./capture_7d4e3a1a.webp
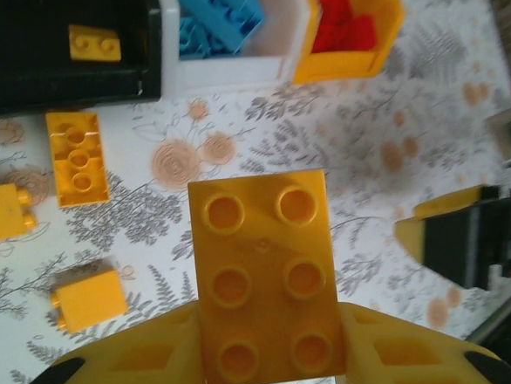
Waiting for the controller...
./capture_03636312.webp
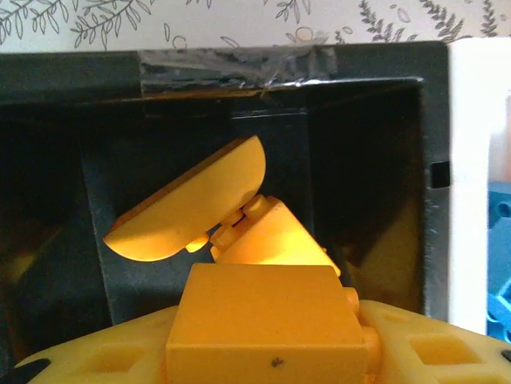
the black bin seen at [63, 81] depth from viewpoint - 3 inches.
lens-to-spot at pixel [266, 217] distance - 5 inches.
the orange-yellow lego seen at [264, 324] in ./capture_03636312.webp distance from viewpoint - 3 inches.
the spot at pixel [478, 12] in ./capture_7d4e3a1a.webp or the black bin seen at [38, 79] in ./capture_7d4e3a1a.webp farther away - The spot at pixel [478, 12] in ./capture_7d4e3a1a.webp.
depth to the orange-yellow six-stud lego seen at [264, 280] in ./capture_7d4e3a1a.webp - 3 inches.
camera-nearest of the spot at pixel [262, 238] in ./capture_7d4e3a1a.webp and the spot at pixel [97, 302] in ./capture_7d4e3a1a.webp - The spot at pixel [262, 238] in ./capture_7d4e3a1a.webp.
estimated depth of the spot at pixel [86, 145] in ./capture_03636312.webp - 6 inches.
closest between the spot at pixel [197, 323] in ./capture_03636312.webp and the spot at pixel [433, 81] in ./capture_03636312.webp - The spot at pixel [197, 323] in ./capture_03636312.webp.
